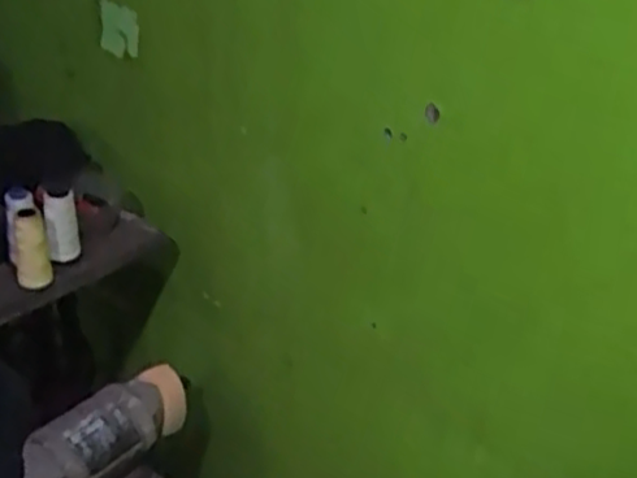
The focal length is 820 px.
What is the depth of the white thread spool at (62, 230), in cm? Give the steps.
Edges: (56, 195), (65, 263)
True size ≈ 9.5 cm
Size in pixels = √((65 − 56)² + (263 − 195)²) = 69 px
Depth = focal length × true size / size in pixels = 820 × 9.5 / 69 = 112.9 cm
